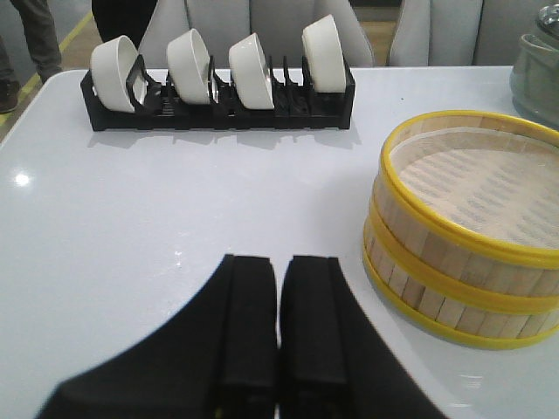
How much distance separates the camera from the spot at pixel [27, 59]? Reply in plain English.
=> About 2519 mm.
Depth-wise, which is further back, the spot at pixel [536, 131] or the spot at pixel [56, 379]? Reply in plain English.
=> The farther one is the spot at pixel [536, 131].
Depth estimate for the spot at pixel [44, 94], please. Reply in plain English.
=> Looks like 753 mm.
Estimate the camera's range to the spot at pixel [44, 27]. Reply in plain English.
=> That's 2254 mm.
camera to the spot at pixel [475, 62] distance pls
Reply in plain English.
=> The camera is 1035 mm from the spot at pixel [475, 62].
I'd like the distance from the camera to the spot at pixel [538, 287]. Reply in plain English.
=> Estimated at 350 mm.
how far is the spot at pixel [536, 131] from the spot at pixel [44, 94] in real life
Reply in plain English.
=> It's about 751 mm.
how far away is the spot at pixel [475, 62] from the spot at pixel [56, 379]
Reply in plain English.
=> Looks like 1048 mm.
